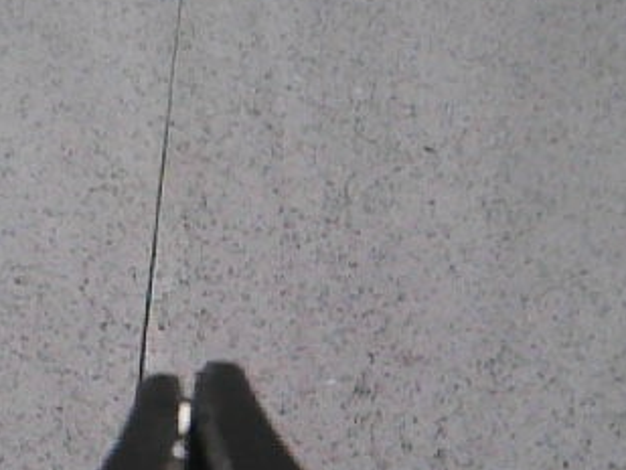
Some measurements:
| the spot at column 150, row 23 compared to the spot at column 13, row 422, nearer | spot at column 13, row 422 |
| the spot at column 440, row 377-the spot at column 260, row 140 closer to camera | spot at column 440, row 377 |
| the spot at column 154, row 165 distance from lens (inches) | 17.9 |
| estimated depth of the spot at column 345, row 268 (inches) | 16.3 |
| the spot at column 323, row 9 distance from lens (inches) | 20.9 |
